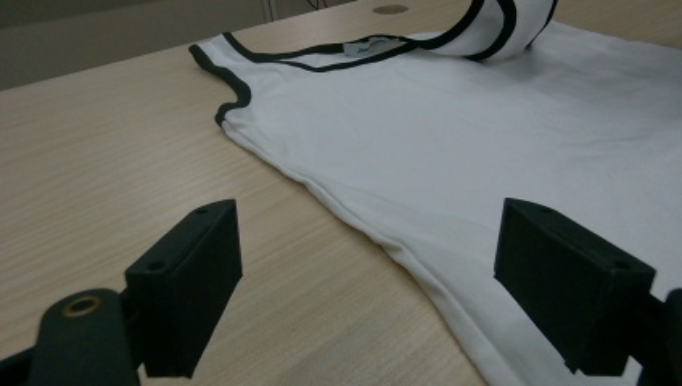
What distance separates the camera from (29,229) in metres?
0.188

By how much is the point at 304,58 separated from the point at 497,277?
0.296 m

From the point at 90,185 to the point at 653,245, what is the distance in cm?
29.7

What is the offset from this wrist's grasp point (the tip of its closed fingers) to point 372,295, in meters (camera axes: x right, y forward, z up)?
(0.003, 0.028, -0.034)

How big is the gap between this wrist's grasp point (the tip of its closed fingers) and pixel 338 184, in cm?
7.9

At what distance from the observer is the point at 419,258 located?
0.496 ft

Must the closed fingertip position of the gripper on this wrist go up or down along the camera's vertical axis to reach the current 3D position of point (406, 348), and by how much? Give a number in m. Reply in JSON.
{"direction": "down", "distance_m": 0.048}

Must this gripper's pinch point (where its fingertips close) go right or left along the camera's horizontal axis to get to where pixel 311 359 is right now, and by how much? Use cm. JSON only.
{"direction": "left", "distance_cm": 2.0}

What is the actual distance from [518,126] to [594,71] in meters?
0.115

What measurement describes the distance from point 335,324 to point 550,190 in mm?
128

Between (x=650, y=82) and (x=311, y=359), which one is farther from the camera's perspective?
(x=650, y=82)

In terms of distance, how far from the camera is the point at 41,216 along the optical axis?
196 millimetres

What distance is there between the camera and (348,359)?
0.403ft

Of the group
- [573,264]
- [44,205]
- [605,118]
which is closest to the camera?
[573,264]

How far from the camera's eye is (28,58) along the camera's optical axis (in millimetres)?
1126

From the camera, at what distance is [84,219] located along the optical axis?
0.191 metres

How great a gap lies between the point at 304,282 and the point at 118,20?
148.3cm

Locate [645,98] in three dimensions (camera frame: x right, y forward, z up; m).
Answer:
(0.210, 0.238, 0.065)

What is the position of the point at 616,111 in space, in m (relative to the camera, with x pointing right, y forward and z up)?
(0.183, 0.229, 0.054)

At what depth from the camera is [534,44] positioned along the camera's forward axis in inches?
12.94

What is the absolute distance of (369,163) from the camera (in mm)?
206

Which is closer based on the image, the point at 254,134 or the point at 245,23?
the point at 254,134

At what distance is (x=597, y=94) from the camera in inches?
9.78

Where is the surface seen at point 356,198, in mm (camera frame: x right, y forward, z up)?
(8, 181, -3)

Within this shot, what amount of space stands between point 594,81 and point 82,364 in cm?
33.4

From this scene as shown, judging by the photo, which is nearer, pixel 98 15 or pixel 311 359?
pixel 311 359

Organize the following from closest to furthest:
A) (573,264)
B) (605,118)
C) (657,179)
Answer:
(573,264) → (657,179) → (605,118)
